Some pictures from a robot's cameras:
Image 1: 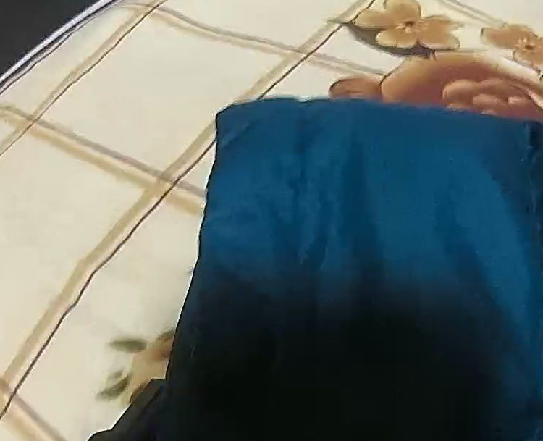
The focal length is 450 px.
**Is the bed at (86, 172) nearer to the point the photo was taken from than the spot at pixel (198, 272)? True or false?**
false

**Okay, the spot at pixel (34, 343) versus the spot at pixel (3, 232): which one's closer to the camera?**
spot at pixel (34, 343)

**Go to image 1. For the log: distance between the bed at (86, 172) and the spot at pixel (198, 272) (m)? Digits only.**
0.095

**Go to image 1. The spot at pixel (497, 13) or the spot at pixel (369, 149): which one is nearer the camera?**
spot at pixel (369, 149)

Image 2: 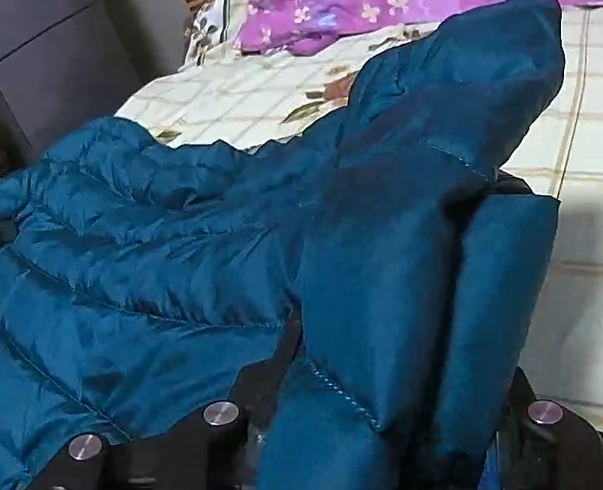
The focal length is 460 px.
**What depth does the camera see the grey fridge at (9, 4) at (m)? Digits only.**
1.181

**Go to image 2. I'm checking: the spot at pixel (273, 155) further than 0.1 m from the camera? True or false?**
true

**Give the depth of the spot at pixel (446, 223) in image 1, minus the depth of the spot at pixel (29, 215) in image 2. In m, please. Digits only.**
-0.287

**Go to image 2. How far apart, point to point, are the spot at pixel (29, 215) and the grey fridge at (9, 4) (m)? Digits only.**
1.319

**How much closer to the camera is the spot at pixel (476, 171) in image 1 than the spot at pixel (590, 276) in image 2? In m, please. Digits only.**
0.126

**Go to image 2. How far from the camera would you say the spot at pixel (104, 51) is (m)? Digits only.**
1.543

